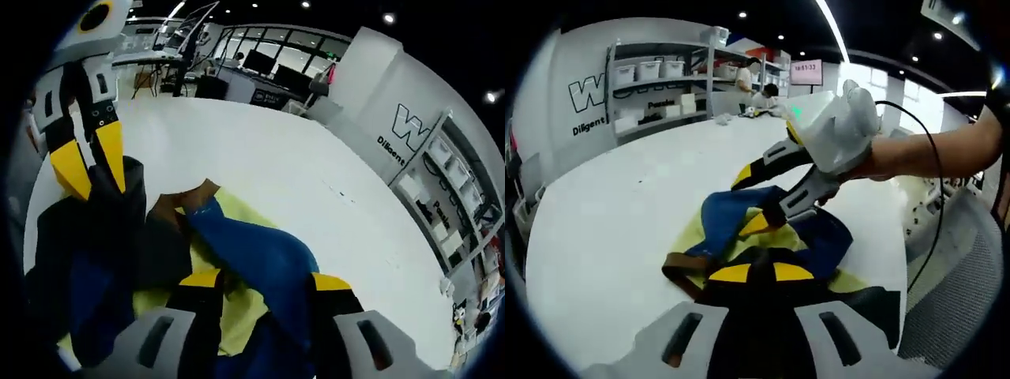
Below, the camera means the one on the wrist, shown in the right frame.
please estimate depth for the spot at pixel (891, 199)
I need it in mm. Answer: 344 millimeters
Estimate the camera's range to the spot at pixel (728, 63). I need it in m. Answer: 2.721 meters
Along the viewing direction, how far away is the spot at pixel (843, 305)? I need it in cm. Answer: 5.4 centimeters
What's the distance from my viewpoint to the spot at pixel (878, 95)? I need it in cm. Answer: 350.4 centimeters
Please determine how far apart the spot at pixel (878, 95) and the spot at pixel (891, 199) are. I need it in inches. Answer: 208.6 inches
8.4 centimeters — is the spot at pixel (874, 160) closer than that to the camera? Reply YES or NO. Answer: NO
